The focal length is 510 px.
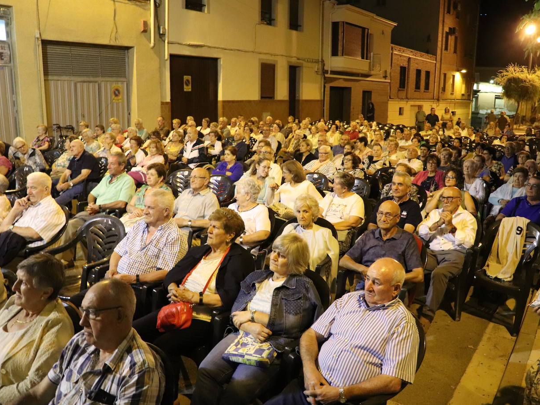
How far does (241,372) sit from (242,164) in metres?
5.24

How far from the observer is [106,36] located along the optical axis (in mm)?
13950

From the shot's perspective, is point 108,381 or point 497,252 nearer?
point 108,381

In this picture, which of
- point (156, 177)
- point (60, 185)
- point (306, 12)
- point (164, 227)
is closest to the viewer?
point (164, 227)

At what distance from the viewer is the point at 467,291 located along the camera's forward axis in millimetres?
4866

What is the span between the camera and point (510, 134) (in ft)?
46.5

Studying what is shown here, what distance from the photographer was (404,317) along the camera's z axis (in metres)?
2.77

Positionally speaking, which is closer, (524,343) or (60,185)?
(524,343)

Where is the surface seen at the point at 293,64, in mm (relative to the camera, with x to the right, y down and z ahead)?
(973, -5708, 20999)

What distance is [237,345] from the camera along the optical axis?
303 cm

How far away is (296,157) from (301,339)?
7015mm

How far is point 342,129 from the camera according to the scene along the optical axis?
1570 centimetres

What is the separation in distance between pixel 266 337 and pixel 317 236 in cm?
150

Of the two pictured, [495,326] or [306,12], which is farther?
[306,12]

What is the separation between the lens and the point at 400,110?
30.8 m

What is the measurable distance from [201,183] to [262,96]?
48.4 ft

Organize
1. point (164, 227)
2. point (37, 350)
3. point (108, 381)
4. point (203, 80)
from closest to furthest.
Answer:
point (108, 381) → point (37, 350) → point (164, 227) → point (203, 80)

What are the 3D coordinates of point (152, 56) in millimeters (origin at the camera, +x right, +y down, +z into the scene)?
(-3501, -4357, 15243)

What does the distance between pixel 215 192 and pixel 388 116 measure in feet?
79.6

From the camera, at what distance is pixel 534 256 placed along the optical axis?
4.39 m

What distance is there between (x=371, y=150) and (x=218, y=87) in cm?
962

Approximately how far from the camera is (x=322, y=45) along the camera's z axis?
22580mm

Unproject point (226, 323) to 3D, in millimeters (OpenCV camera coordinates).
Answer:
(-285, 800, 3349)
